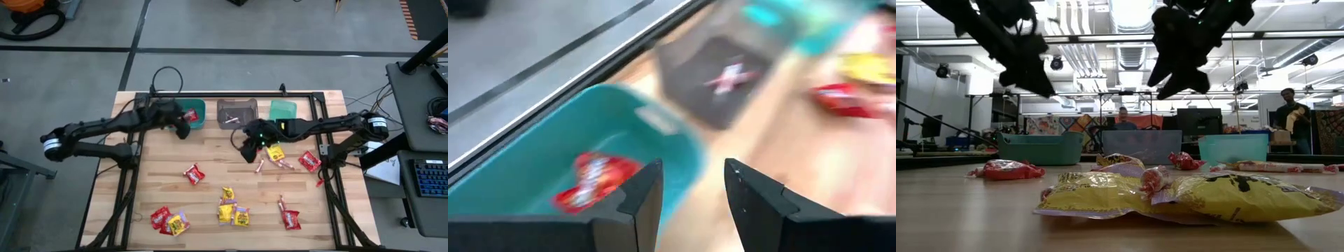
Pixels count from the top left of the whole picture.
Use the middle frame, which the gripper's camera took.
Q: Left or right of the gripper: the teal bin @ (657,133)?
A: Should be left.
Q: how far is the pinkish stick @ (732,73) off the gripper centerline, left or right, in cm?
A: Maybe 7.5 cm right.
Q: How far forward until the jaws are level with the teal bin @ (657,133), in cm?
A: Looks like 14.1 cm.
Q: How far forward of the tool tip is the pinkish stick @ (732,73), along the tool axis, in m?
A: 0.246 m from the fingertips.
